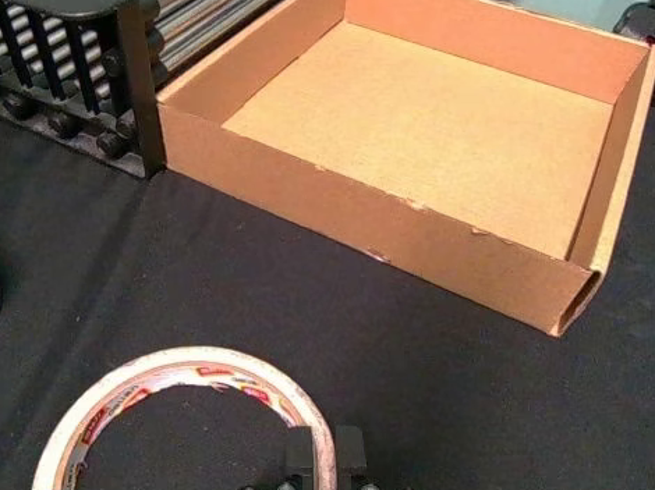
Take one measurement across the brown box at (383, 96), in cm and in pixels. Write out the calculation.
Physical size ≈ 20.2 cm
Endpoints: (238, 33), (624, 201)
Apparent size = √((624 - 238)² + (201 - 33)²) = 421 px
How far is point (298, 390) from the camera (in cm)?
18.8
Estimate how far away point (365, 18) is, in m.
0.380
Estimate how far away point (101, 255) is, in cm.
23.8
